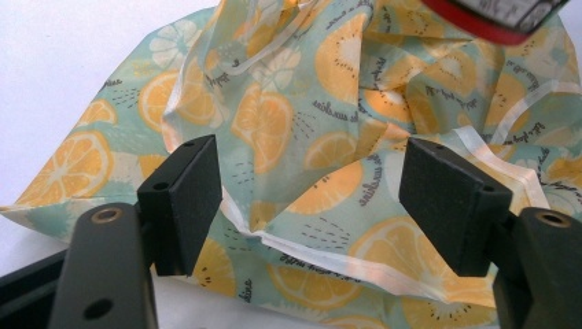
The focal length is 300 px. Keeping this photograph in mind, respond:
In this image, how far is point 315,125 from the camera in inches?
5.88

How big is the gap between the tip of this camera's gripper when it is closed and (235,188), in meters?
0.038

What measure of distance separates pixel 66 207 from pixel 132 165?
0.032 meters

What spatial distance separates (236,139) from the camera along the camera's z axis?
0.474 ft

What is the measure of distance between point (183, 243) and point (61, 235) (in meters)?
0.086

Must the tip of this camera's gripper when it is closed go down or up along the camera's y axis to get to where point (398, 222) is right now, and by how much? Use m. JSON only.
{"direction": "down", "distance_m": 0.026}

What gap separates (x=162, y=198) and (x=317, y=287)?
0.091 m

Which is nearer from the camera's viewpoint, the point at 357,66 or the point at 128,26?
the point at 357,66

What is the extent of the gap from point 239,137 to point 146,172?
0.049 meters

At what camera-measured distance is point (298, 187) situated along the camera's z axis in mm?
150

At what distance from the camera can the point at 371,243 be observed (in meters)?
0.104

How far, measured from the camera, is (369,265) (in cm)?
9.9

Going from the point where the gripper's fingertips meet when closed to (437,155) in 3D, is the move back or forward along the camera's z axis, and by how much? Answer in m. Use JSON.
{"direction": "back", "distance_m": 0.029}

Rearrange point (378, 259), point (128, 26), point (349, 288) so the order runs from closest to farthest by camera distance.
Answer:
1. point (378, 259)
2. point (349, 288)
3. point (128, 26)

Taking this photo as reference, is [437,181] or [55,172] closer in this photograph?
[437,181]

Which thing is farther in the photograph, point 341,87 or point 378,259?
point 341,87

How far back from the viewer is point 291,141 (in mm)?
152

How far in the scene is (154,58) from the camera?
18.3 centimetres

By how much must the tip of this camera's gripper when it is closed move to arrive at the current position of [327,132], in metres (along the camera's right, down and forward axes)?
(0.013, -0.012, 0.041)

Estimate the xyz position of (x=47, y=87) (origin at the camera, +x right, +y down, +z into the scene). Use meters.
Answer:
(-0.157, -0.050, 0.191)

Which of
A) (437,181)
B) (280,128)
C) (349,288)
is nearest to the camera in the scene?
(437,181)

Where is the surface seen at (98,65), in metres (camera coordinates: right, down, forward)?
(-0.134, -0.070, 0.206)

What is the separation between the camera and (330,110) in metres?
0.148

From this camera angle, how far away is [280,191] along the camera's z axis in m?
0.150

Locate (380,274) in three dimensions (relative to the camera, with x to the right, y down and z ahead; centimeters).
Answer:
(2.9, 3.6, 9.7)

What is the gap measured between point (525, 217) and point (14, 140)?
23.4 cm

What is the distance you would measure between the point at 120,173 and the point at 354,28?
0.447 ft
